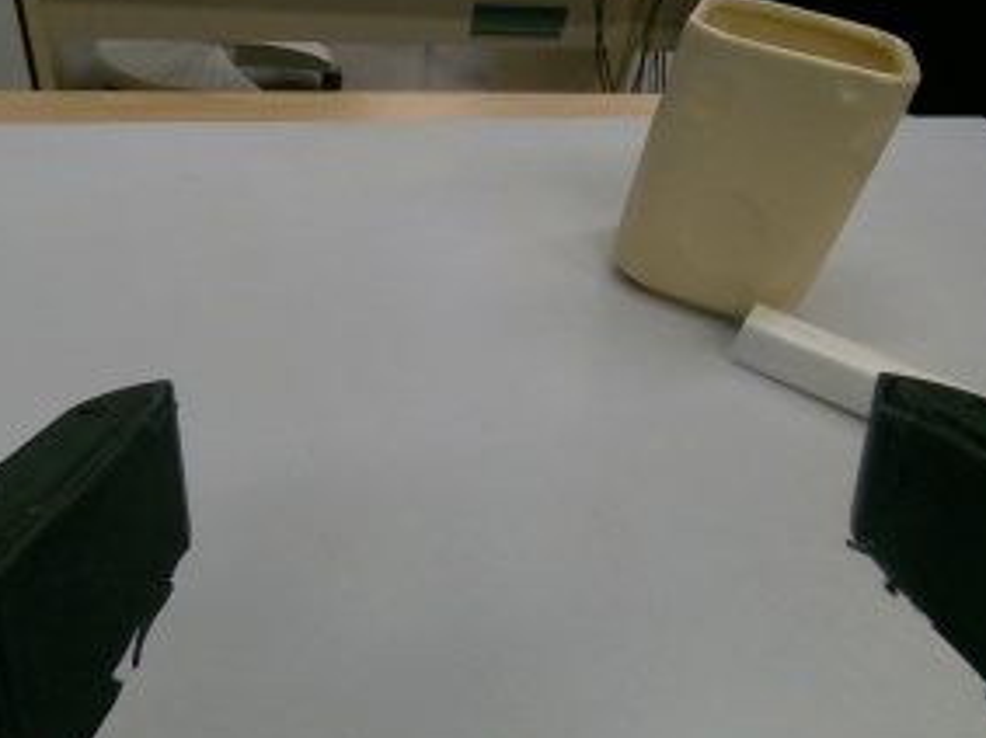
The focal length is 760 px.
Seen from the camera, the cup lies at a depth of 26.1 cm.
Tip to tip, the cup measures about 13.1 cm.
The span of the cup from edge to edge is 8.0 cm.
